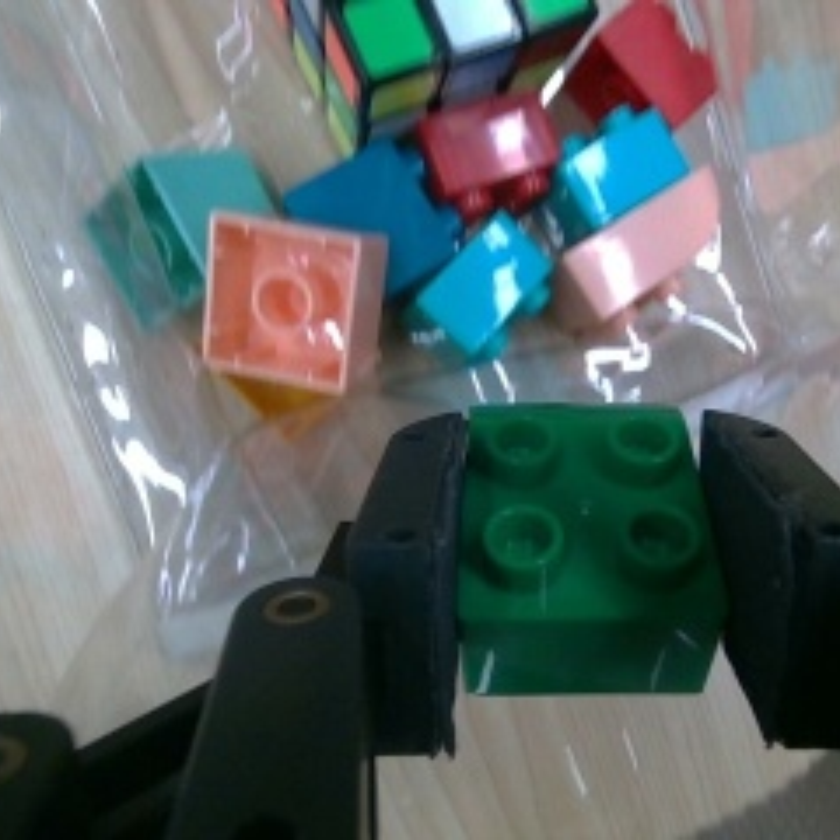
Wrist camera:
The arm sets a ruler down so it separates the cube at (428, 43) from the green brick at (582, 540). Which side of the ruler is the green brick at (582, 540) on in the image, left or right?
right
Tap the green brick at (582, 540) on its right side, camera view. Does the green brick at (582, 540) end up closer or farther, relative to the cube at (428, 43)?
closer
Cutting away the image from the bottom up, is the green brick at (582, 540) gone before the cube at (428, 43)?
yes
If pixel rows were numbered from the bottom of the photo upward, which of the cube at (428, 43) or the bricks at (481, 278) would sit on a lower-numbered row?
the bricks
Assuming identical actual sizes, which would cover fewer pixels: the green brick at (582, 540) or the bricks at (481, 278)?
the bricks
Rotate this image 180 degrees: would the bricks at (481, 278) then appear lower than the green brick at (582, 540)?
yes
